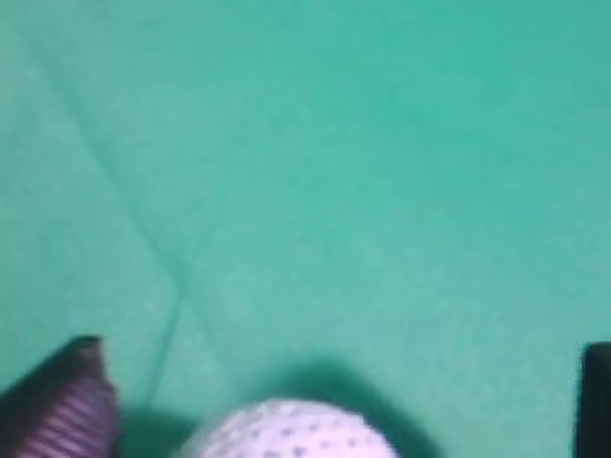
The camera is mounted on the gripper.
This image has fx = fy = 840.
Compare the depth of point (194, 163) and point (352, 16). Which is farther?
point (352, 16)
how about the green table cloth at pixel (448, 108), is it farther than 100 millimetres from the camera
yep
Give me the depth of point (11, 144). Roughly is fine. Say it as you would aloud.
one hundred eighty-four millimetres
